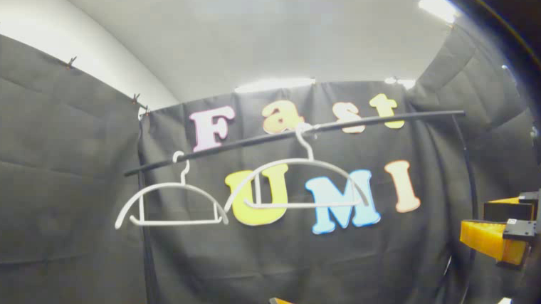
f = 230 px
Q1. If you measured from the camera, would the spot at pixel (301, 98) or the slim black horizontal rail seen at (292, 134) be closer? Format: JSON
A1. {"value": "slim black horizontal rail seen at (292, 134)"}

Q2. If you measured from the camera, would the spot at pixel (334, 290) or the spot at pixel (270, 114) be closer? Format: JSON
A2. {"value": "spot at pixel (334, 290)"}

Q3. If you measured from the camera, would the spot at pixel (103, 100) or the spot at pixel (94, 254) be closer? Format: JSON
A3. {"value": "spot at pixel (94, 254)"}

Q4. If you measured from the camera, would the spot at pixel (61, 265) or the spot at pixel (238, 251) be closer? Format: JSON
A4. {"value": "spot at pixel (61, 265)"}

Q5. Length of the straight line joining the spot at pixel (61, 265) and the slim black horizontal rail seen at (292, 134) (cm)? Round it. Format: JSON
A5. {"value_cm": 96}

